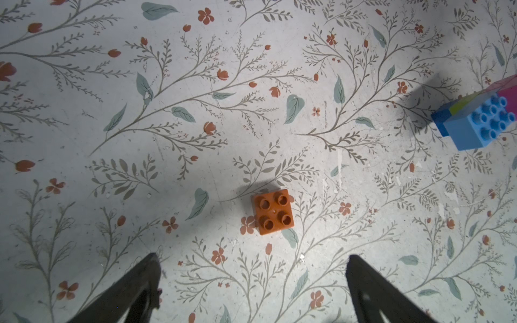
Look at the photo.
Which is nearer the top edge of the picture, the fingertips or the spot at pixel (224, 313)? the fingertips
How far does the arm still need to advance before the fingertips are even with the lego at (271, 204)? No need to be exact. approximately 6 cm
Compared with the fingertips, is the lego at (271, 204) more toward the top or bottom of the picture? top
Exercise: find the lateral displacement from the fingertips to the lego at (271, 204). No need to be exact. 1 cm right
